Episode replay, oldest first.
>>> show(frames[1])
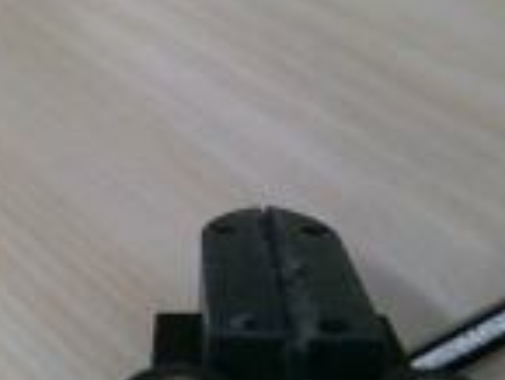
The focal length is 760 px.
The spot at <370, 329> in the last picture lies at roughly 0.08 meters from the camera.
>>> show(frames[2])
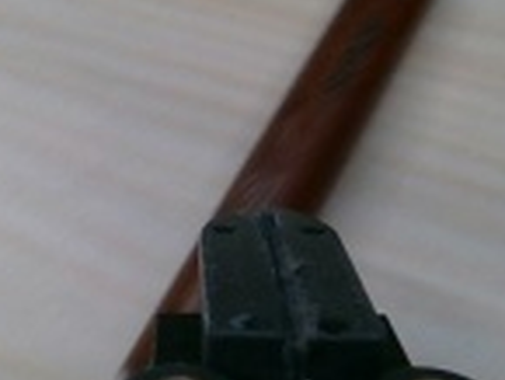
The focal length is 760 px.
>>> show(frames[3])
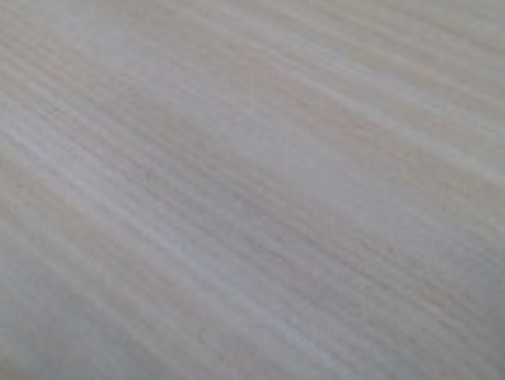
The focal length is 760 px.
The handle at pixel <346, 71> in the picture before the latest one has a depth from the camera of 0.16 meters.
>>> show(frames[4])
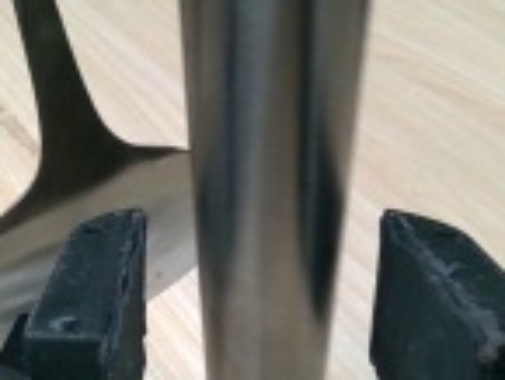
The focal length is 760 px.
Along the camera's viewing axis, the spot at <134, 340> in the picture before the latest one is 0.12 meters out.
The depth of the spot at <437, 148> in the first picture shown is 0.14 meters.
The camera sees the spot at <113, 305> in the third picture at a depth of 0.13 meters.
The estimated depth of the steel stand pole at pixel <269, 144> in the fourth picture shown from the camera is 0.07 meters.
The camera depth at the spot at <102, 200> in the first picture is 0.13 meters.
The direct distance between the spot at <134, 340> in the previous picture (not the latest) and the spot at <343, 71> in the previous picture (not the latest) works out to 0.07 meters.
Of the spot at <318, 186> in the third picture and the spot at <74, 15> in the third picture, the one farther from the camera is the spot at <74, 15> in the third picture.
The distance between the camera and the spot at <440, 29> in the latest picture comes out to 0.46 meters.
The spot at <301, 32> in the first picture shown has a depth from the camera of 0.15 meters.
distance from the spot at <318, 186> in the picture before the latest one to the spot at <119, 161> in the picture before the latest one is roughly 0.04 meters
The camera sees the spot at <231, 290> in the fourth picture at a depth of 0.08 meters.
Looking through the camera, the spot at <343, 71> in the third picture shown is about 0.16 meters away.
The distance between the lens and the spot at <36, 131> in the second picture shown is 0.17 meters.
